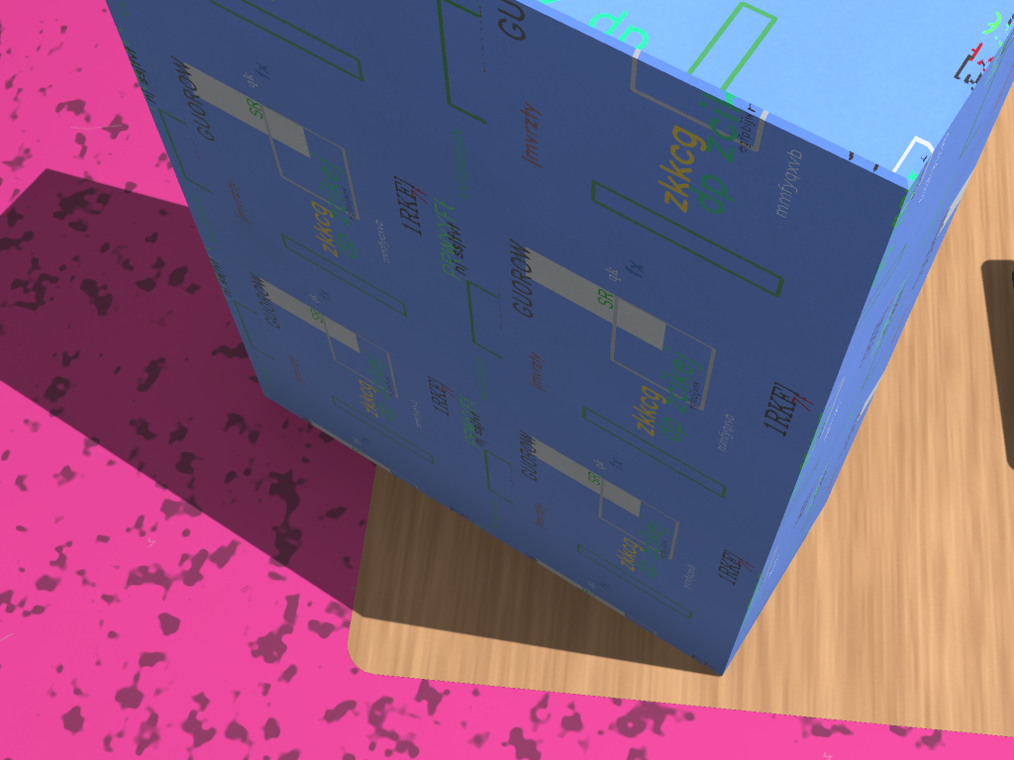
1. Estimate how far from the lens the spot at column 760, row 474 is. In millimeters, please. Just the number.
249
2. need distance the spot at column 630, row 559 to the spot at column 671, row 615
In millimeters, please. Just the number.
23
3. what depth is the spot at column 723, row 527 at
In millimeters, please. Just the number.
277
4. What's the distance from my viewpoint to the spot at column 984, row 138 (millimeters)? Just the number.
225
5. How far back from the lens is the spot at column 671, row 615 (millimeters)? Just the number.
336
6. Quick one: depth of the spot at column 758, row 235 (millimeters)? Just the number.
191
